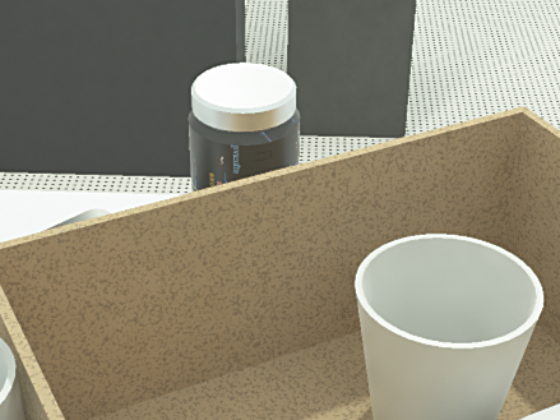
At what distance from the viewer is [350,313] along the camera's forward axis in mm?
600

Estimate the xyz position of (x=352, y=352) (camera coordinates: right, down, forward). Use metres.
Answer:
(0.040, 0.079, 0.595)

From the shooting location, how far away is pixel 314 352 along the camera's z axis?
595mm

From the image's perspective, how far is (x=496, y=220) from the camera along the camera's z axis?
617mm

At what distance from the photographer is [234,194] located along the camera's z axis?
520 millimetres

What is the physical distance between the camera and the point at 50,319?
1.662 ft

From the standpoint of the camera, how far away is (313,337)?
0.596 m

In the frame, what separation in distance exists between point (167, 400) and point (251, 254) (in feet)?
0.298

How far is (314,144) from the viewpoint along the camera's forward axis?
252.3cm

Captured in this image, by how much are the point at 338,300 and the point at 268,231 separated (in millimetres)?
73

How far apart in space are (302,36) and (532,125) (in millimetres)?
1871

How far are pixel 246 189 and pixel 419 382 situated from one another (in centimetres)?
12.2

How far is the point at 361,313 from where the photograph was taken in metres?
0.502

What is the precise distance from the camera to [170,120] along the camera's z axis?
231.8 cm

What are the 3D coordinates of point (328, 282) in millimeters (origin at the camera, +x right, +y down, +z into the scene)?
(26, 39, 580)

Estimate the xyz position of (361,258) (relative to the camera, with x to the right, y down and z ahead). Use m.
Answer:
(0.044, 0.026, 0.582)
